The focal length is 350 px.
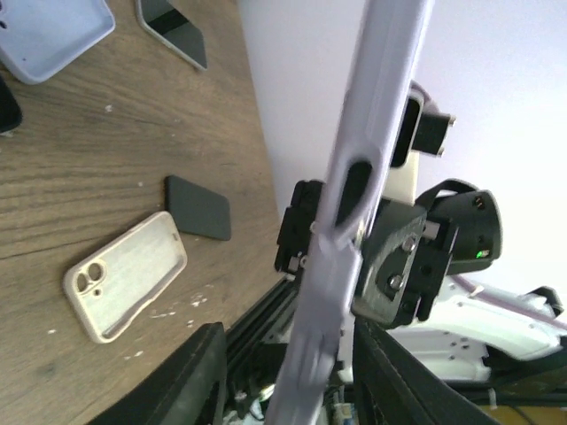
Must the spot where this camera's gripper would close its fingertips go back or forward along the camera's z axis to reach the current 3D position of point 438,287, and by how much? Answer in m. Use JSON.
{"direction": "forward", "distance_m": 0.110}

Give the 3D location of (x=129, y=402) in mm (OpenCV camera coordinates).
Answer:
(-25, 30, 55)

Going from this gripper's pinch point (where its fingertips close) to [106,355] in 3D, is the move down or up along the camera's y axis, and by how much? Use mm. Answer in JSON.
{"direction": "down", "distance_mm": 93}

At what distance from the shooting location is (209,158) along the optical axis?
549 mm

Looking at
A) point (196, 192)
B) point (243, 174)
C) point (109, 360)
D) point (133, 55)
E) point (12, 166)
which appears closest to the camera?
point (12, 166)

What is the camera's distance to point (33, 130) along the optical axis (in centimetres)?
28.2

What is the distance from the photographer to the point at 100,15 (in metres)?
0.364

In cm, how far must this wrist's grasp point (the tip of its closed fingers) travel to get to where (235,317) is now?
47.1

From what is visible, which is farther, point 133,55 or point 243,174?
point 243,174

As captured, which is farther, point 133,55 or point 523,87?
point 523,87

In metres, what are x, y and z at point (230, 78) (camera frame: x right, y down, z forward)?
(-0.110, -0.268, 0.676)

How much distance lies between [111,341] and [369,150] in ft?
1.038

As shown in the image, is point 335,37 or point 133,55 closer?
point 133,55

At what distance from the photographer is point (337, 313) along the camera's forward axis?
0.083 metres

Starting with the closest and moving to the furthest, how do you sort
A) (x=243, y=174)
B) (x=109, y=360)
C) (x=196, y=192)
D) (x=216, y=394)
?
(x=216, y=394) < (x=109, y=360) < (x=196, y=192) < (x=243, y=174)

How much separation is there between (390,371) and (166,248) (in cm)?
38.1

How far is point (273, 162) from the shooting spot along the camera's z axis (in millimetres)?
854

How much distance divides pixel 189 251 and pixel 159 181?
9.8cm

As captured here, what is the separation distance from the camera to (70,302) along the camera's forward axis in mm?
287

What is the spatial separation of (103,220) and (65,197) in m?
0.043

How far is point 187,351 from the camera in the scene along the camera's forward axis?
0.236 ft

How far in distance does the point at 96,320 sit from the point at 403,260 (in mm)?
268

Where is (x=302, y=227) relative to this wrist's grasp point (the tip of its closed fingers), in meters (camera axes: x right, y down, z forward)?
(0.009, -0.027, 0.130)

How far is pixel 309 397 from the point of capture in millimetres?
88

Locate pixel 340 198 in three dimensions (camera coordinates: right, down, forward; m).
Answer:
(0.012, -0.004, 0.079)

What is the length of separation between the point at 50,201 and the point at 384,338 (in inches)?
12.05

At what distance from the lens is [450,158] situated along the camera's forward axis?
2.431ft
